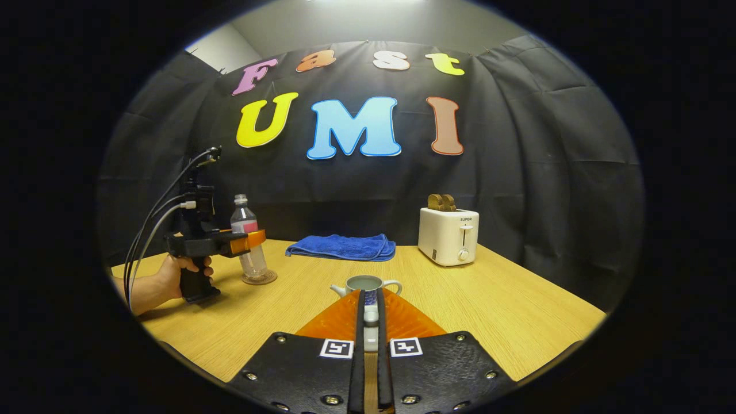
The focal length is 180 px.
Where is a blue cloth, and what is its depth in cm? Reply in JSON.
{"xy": [366, 249], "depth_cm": 56.2}
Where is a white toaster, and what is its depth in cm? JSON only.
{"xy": [448, 227], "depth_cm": 43.1}
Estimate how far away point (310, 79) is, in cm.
61.0
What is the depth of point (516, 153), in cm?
53.4
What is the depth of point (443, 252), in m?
0.442
